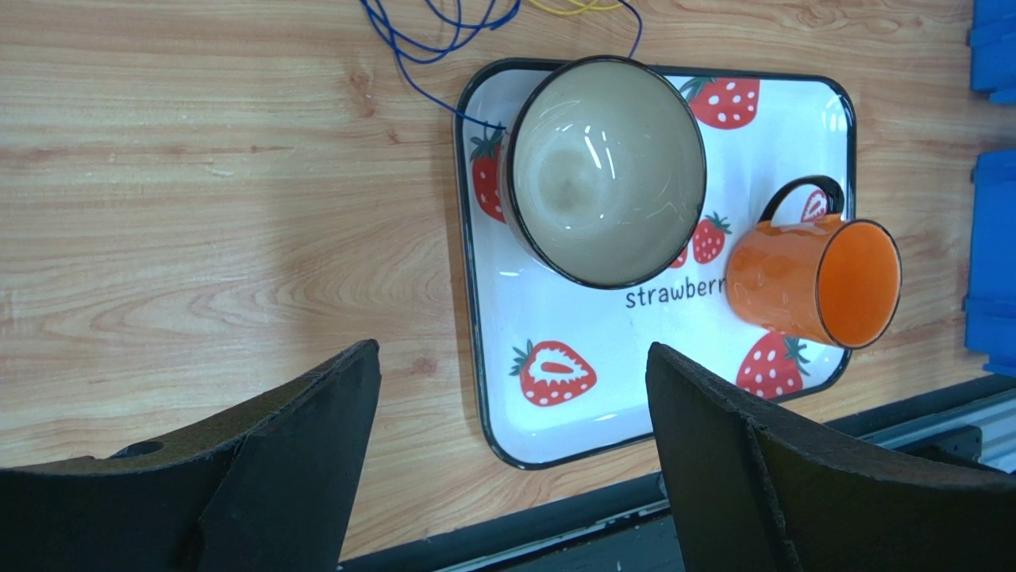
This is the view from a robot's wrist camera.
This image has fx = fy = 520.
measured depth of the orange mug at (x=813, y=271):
336 millimetres
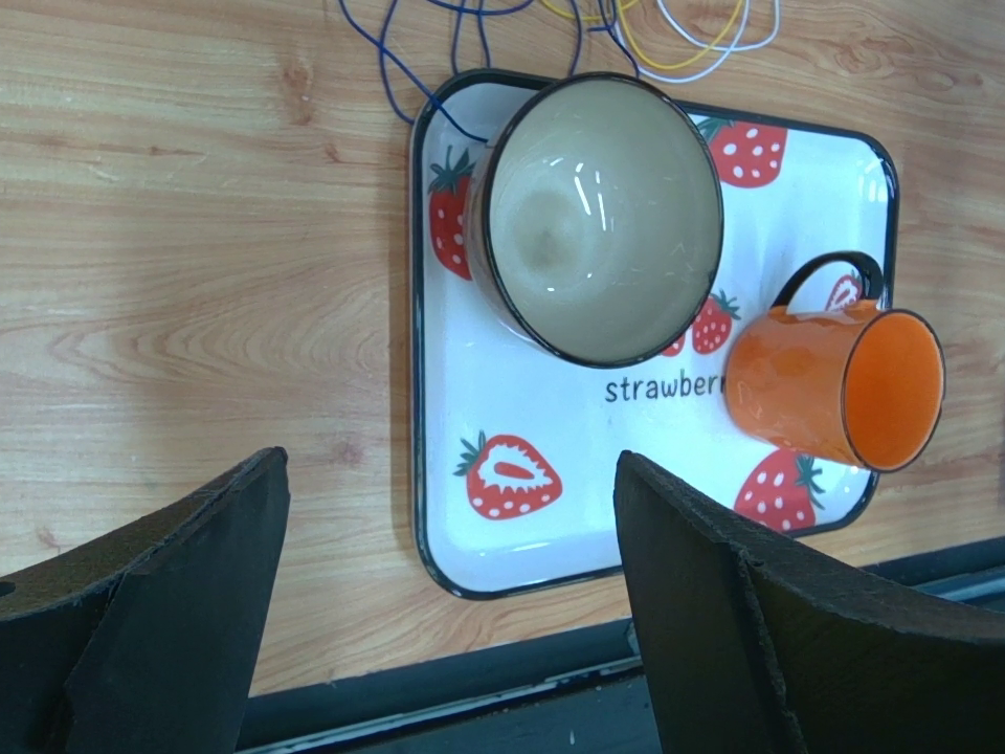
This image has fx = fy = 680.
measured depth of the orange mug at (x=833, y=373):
357 millimetres
